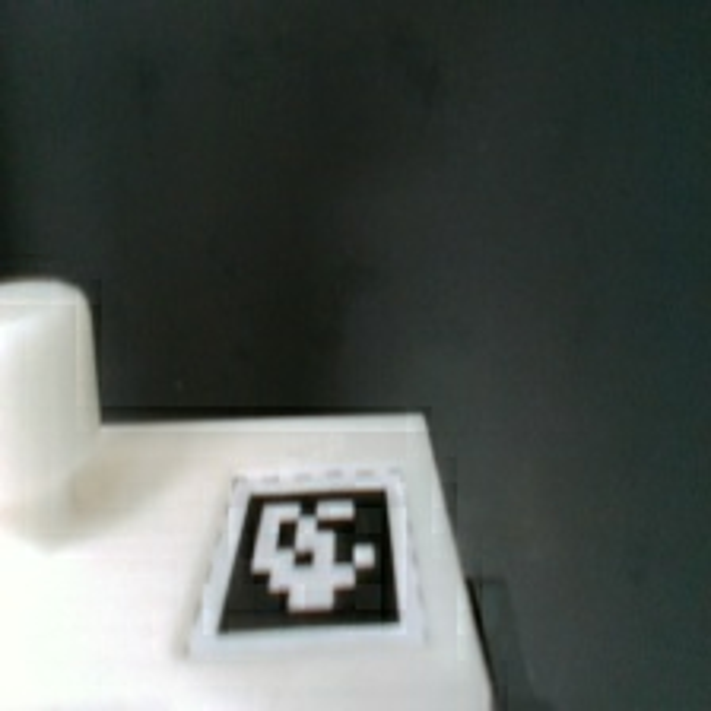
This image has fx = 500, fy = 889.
**Question:** Estimate the camera's range to the surface at (388, 141).
A) 0.124 metres B) 0.078 metres
**Answer:** A

**Question:** What's the depth of the surface at (487, 211) in this frame?
A) 0.129 metres B) 0.277 metres
**Answer:** A

**Question:** Any idea how far the surface at (623, 557) is from the surface at (671, 245)?
A) 0.054 metres B) 0.037 metres C) 0.025 metres D) 0.078 metres
**Answer:** A

**Question:** Please estimate how far the surface at (518, 357) lies from the surface at (487, 211).
A) 0.014 metres B) 0.025 metres
**Answer:** B

**Question:** Taking depth into account, what's the distance between the surface at (388, 141) and the surface at (385, 382)?
A) 0.234 metres B) 0.126 metres C) 0.067 metres D) 0.036 metres
**Answer:** D

**Question:** Please verify whether the lens is less than 0.2 metres from the surface at (80, 185).
A) No B) Yes
**Answer:** B

**Question:** What distance separates the surface at (671, 245) from the camera?
A) 0.466 metres B) 0.249 metres C) 0.871 metres D) 0.133 metres
**Answer:** D

**Question:** What depth would a depth sensor at the camera report for the surface at (385, 382)?
A) 0.233 metres B) 0.136 metres C) 0.399 metres D) 0.079 metres
**Answer:** B

